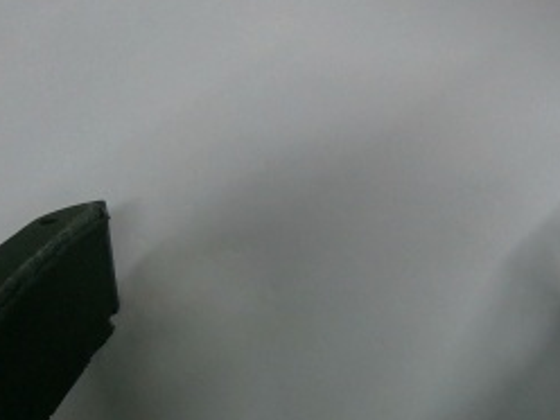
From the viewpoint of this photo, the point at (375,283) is 12.4 centimetres away.
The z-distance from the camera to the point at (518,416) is 11.2 centimetres.
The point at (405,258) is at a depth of 12.6 centimetres.
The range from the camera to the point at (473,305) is 12.1 centimetres.
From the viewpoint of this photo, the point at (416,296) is 12.2 centimetres away.
